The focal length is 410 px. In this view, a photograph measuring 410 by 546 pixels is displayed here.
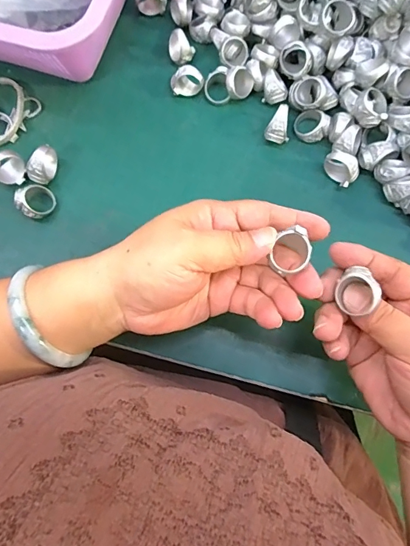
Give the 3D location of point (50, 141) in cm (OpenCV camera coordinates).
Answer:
(-12.7, -10.9, 33.3)

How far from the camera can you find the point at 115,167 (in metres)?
0.330

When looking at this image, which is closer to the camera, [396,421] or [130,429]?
[130,429]

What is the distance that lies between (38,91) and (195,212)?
0.712ft

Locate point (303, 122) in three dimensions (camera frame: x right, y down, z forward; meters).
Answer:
(0.084, -0.127, 0.338)

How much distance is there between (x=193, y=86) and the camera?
0.340m

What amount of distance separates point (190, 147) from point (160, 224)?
137 mm

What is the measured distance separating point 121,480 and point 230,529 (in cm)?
4.7

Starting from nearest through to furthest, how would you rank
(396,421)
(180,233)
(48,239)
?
(180,233) < (396,421) < (48,239)

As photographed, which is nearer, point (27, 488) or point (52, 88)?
point (27, 488)

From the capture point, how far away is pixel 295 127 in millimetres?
336

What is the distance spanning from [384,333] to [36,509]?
0.184 m

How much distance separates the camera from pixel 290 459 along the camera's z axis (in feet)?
0.668

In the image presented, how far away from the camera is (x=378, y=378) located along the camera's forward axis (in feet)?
0.813

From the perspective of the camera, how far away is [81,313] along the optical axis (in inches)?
9.12

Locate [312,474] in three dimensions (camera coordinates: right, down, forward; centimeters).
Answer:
(5.4, 10.1, 20.8)

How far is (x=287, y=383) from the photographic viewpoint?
0.293 metres

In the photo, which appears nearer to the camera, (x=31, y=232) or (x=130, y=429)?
(x=130, y=429)

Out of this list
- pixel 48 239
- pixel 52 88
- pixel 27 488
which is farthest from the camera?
pixel 52 88

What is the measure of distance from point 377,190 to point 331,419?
197mm

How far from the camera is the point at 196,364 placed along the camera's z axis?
29.6 cm

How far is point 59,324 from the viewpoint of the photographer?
23.2 centimetres

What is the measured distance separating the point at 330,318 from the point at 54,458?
15.7 centimetres
